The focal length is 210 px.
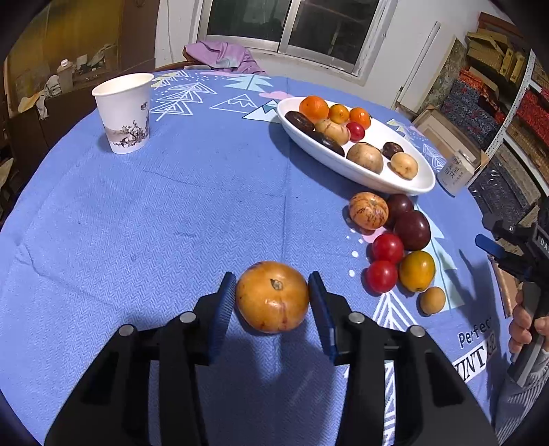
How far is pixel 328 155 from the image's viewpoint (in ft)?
0.63

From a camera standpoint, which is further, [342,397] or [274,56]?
[274,56]

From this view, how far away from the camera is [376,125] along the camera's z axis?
1.113 ft

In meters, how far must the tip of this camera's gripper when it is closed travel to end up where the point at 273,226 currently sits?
0.06

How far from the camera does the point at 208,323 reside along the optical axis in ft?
0.25

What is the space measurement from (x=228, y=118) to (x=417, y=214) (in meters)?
0.27

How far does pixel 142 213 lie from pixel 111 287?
0.07 metres

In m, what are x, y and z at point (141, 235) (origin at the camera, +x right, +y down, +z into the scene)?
(-0.102, 0.007, 0.143)

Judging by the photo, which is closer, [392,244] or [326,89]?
[392,244]

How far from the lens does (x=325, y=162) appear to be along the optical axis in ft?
0.69

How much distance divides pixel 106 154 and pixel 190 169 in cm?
12.0

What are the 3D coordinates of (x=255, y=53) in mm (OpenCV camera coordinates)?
(-100, -1068, 982)

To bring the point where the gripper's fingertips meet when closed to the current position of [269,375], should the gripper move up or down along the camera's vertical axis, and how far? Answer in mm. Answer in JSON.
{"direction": "down", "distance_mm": 58}

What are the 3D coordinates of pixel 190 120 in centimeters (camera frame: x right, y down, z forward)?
(-11.5, -15.0, 25.8)

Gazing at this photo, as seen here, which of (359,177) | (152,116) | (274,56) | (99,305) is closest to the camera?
(99,305)

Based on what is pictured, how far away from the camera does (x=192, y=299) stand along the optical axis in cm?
12.6

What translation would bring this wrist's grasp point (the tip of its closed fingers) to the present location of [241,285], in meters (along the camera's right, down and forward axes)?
(-0.016, -0.002, -0.017)

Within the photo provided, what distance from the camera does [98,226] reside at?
13.5 centimetres

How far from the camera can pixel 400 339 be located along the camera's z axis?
0.213ft

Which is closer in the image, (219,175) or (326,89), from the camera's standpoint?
(219,175)

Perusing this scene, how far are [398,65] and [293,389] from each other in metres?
1.69

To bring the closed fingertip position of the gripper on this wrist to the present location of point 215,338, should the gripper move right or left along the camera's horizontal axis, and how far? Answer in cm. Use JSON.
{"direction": "left", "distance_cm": 2.2}

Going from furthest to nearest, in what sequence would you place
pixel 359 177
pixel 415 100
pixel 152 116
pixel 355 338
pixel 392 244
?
pixel 415 100 > pixel 152 116 > pixel 359 177 > pixel 392 244 > pixel 355 338

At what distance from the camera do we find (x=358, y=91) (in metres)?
1.15

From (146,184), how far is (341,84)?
4.722 feet

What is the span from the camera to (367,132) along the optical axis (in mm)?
339

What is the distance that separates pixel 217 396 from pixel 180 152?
22.9cm
